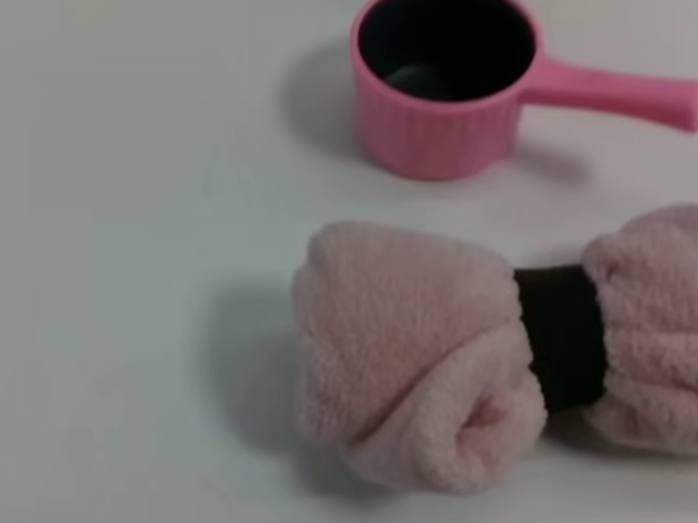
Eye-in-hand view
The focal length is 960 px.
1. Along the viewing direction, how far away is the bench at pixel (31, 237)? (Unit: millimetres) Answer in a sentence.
The bench at pixel (31, 237) sits about 454 millimeters away.
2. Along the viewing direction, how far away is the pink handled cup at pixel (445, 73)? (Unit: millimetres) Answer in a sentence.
The pink handled cup at pixel (445, 73) sits about 495 millimeters away.
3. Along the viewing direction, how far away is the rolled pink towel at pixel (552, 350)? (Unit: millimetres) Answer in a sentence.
The rolled pink towel at pixel (552, 350) sits about 367 millimeters away.
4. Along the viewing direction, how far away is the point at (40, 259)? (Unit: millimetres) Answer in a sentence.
The point at (40, 259) sits about 447 millimeters away.
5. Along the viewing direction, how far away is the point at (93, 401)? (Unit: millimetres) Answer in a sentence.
The point at (93, 401) sits about 403 millimeters away.
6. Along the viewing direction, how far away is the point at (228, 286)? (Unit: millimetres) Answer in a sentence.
The point at (228, 286) sits about 438 millimeters away.
